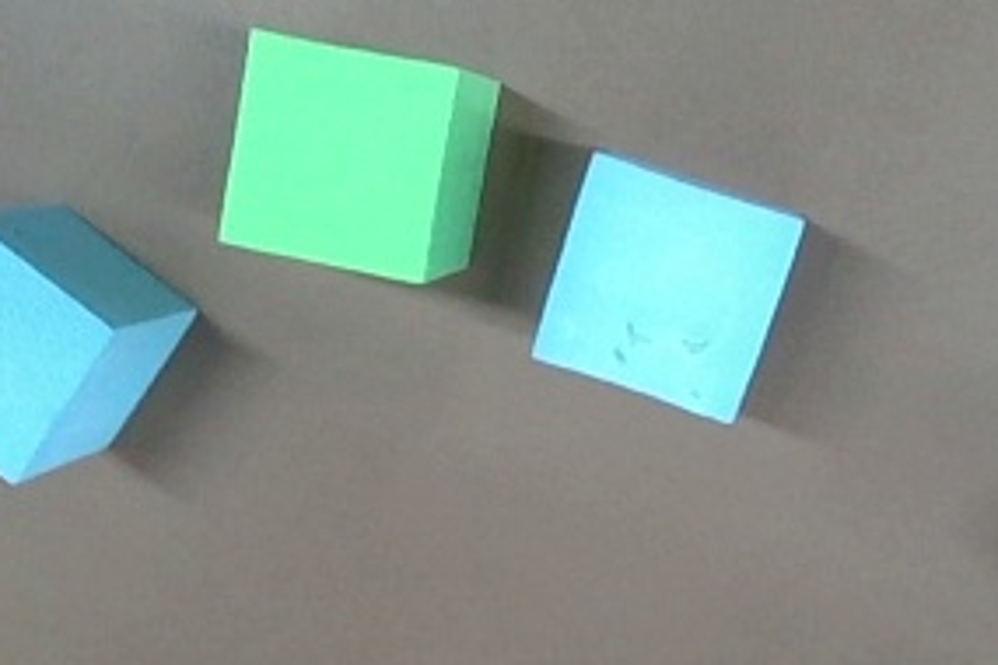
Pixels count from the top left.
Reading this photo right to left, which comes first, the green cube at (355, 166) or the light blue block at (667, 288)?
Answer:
The light blue block.
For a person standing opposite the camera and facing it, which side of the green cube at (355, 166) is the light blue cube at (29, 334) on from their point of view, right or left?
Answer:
Right.
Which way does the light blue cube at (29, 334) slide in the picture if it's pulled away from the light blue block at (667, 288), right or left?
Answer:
Left.
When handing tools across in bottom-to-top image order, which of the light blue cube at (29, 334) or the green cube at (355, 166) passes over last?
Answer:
The green cube.
